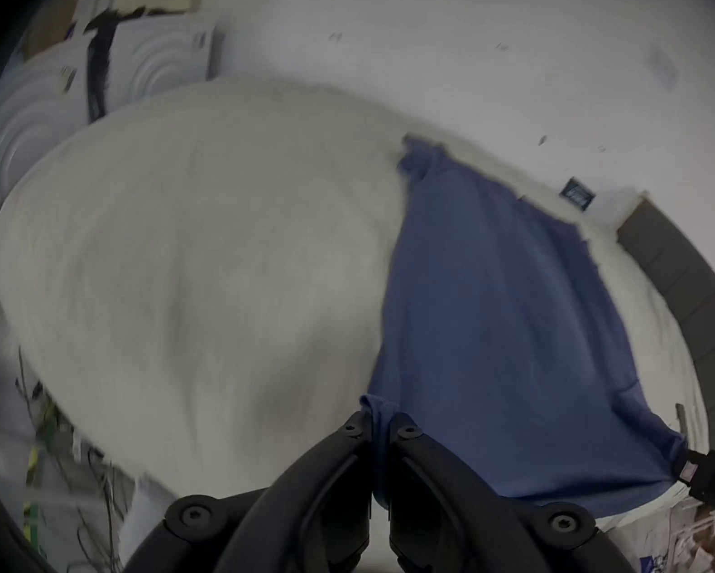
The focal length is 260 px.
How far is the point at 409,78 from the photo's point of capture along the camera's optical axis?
82.1 cm

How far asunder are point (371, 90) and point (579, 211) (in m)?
1.018

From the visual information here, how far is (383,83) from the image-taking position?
34.03 inches

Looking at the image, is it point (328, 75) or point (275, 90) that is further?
point (328, 75)

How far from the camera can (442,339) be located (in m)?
0.202

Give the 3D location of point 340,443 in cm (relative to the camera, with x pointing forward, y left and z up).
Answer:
(7.6, 0.7, -5.2)

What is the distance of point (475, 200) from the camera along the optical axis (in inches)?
14.57

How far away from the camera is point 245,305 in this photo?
18.4cm

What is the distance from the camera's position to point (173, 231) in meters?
0.208

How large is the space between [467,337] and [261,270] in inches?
7.32

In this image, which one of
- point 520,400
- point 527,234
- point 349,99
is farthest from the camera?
point 349,99

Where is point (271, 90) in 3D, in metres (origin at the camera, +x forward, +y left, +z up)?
(0.573, 0.257, 0.550)

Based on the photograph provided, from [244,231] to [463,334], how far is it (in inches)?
8.75

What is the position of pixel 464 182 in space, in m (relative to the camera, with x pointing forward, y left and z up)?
(0.402, -0.182, 0.186)

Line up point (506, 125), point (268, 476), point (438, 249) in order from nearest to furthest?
point (268, 476), point (438, 249), point (506, 125)

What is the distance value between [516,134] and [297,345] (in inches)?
46.18

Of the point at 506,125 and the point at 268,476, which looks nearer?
the point at 268,476

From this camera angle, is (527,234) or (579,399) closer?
(579,399)

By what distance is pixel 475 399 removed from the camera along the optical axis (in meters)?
0.177

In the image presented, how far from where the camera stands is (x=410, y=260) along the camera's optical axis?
255 mm

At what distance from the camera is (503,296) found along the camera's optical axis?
0.833ft

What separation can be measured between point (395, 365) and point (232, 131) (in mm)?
438

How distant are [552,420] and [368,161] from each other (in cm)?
42.3
